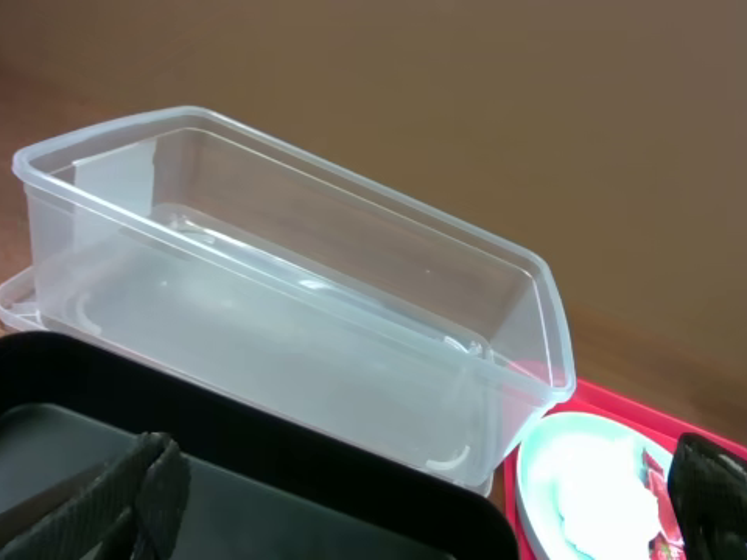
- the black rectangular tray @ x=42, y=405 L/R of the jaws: left
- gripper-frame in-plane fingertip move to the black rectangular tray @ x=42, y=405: left 0.20 m, then down 0.10 m
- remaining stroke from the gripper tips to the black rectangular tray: 0.13 m
